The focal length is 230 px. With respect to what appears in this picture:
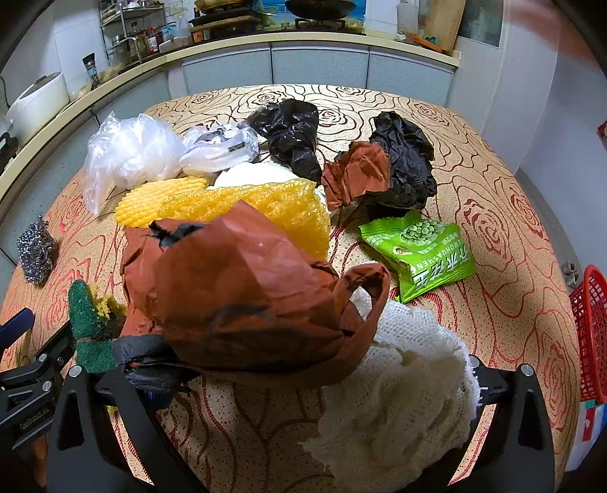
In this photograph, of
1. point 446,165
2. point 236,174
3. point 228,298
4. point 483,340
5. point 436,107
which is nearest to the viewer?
point 228,298

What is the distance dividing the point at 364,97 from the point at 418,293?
1.090ft

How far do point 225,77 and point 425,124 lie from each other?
2.657 feet

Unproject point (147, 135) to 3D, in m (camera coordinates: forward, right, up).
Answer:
(0.146, -0.129, 0.095)

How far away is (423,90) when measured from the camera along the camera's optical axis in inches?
27.39

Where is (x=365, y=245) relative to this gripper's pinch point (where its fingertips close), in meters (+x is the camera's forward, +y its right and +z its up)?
(0.011, 0.038, 0.039)

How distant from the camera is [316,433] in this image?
0.265 feet

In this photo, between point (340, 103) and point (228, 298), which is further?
point (340, 103)

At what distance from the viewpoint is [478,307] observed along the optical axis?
11.2cm

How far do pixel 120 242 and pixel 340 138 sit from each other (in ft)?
0.741

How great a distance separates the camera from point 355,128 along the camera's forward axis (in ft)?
0.766

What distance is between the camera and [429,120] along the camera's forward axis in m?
0.272

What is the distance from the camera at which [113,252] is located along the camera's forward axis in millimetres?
140

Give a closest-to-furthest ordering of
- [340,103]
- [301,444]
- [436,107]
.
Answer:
[301,444]
[340,103]
[436,107]

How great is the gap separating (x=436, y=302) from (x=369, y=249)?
0.053m

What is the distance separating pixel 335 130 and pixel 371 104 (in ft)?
0.419

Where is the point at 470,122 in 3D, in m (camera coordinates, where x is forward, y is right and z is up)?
(0.616, 0.641, 0.483)

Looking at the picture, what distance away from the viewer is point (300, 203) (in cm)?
9.3

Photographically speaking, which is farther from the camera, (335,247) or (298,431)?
(335,247)

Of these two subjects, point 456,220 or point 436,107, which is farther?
point 436,107

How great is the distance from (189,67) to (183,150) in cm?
85.8

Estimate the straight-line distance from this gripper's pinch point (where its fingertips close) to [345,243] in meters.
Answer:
0.049

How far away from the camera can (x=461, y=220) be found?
153mm

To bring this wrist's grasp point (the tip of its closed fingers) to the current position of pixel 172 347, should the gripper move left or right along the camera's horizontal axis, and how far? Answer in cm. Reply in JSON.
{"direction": "left", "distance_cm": 3.4}

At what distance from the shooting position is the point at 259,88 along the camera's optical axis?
13.31 inches

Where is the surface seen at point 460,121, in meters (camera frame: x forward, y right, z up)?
(0.291, 0.278, 0.223)

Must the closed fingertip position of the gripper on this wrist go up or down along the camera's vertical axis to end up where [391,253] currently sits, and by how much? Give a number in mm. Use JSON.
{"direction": "up", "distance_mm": 34}
